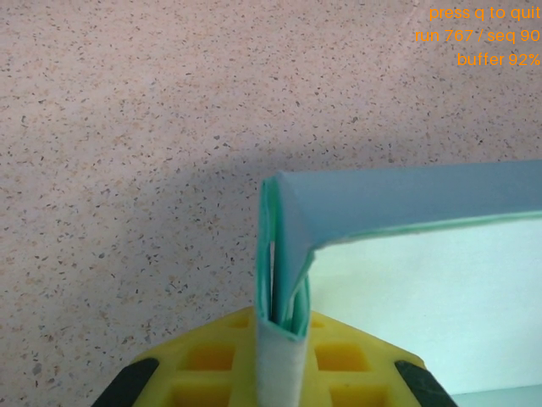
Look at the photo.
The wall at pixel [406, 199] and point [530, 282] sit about 6.9 cm from each other.
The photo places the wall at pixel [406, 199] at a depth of 7.1 cm.
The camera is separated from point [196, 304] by 18.7 cm.
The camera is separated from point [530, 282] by 10.5 cm.
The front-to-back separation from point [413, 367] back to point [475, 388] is 7.0 cm.
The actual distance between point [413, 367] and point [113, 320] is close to 16.7 cm.
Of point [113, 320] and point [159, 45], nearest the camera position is point [113, 320].
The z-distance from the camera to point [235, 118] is 25.1 cm.
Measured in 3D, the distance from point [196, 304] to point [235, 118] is 13.9 cm.
